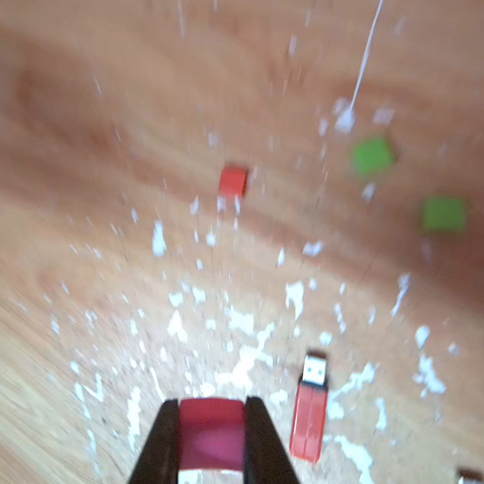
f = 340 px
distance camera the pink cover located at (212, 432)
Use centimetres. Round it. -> 8 cm
